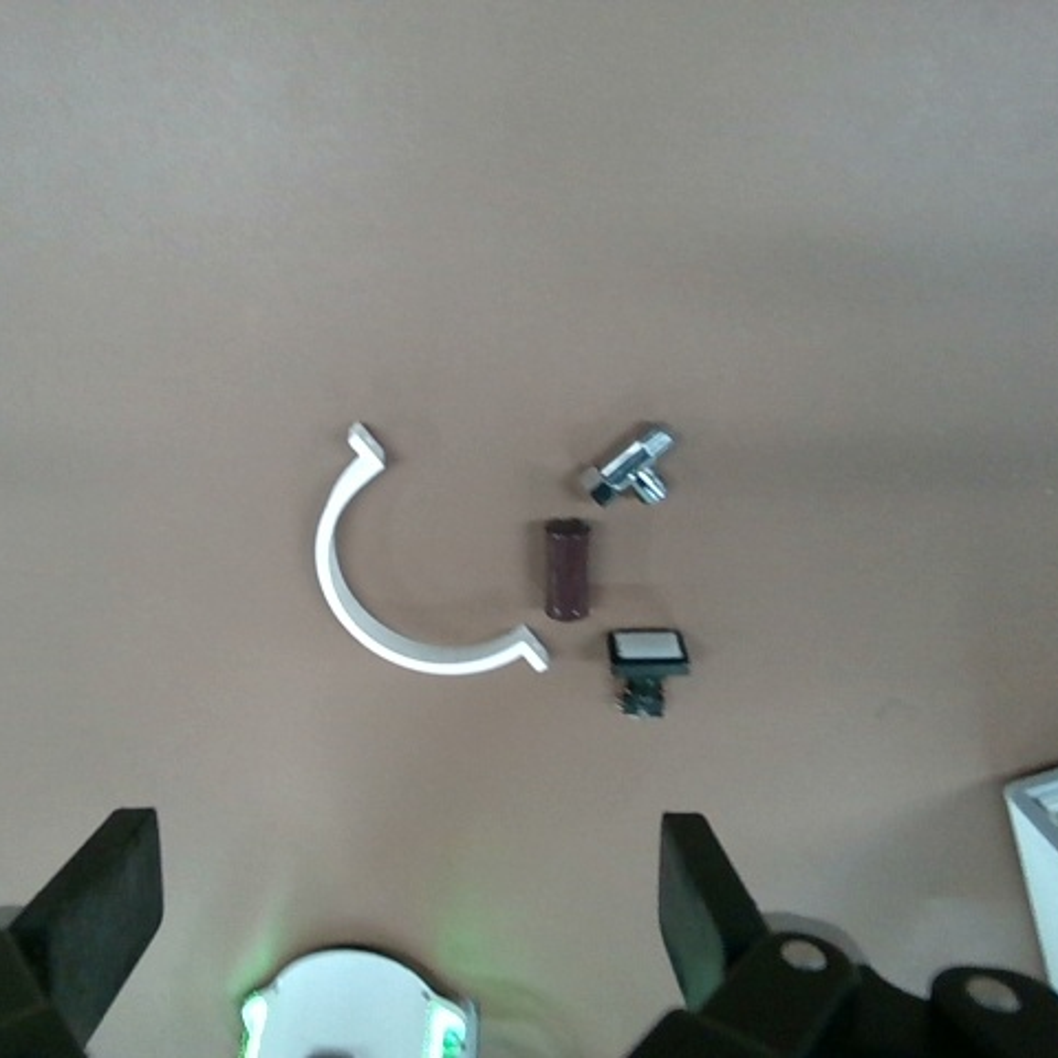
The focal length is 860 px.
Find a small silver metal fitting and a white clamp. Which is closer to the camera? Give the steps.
Small silver metal fitting: at (629, 472), depth ≈ 51.9 cm
White clamp: at (428, 660), depth ≈ 57.6 cm
Comparison: 51.9 < 57.6
Closer to the camera: small silver metal fitting
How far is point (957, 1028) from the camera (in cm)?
9.3
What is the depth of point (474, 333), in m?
0.507
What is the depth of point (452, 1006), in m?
0.714
